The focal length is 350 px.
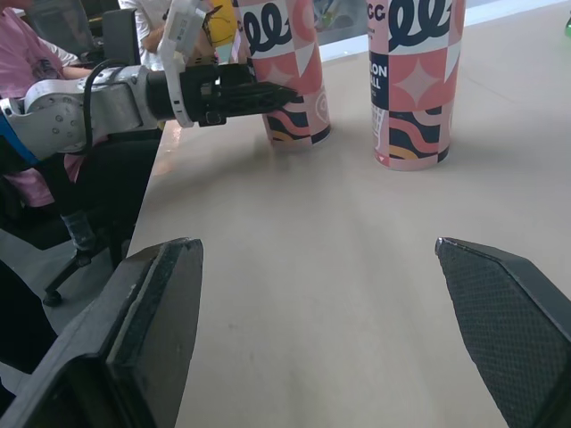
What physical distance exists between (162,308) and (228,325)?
0.147 meters

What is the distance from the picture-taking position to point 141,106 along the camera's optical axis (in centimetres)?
33.3

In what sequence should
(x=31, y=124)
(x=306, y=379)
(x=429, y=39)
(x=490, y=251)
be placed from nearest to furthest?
(x=490, y=251), (x=306, y=379), (x=429, y=39), (x=31, y=124)

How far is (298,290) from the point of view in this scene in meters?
0.217

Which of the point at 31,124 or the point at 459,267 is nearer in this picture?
the point at 459,267

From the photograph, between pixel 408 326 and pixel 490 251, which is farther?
pixel 408 326

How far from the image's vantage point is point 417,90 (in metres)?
0.244

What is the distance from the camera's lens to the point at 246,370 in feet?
0.592

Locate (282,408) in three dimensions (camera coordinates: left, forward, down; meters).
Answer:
(0.002, 0.162, 0.090)

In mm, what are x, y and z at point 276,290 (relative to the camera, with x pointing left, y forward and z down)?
(7, 220, 46)

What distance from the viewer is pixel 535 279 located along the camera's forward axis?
69mm

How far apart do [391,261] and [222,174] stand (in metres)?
0.200

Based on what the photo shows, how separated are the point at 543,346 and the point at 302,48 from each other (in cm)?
28.8

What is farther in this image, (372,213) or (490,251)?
(372,213)

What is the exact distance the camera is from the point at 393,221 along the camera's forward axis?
0.249 meters

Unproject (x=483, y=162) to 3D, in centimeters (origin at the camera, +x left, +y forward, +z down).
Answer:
(-15.9, 28.0, -4.4)

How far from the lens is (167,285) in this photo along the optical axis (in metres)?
0.069

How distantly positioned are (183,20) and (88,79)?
108mm

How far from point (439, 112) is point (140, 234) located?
26.0cm

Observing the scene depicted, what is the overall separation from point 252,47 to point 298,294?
210 millimetres

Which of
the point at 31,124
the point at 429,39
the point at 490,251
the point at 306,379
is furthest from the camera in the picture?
the point at 31,124

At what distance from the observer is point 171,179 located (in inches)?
14.47

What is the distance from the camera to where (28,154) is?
31.3cm
